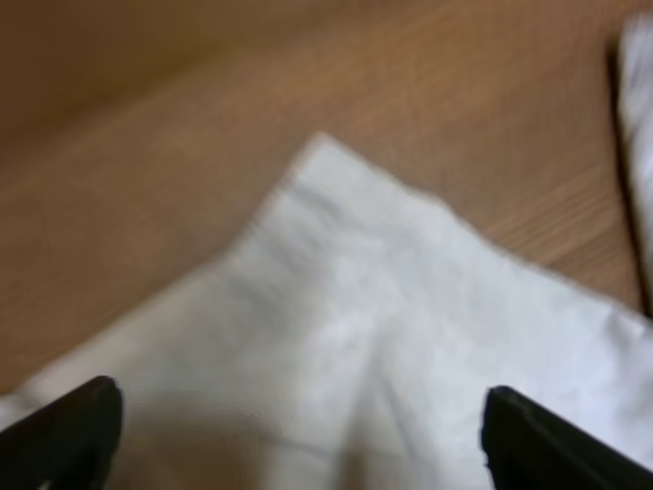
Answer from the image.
How far back from the lens is point (637, 153) (cm)? Format: JSON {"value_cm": 21.8}
Where along the depth axis is point (646, 249), counting from the camera (cm)? Format: JSON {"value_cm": 20.6}
Find which of point (249, 27) and point (283, 364) lies farther from the camera. Format: JSON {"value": "point (249, 27)"}
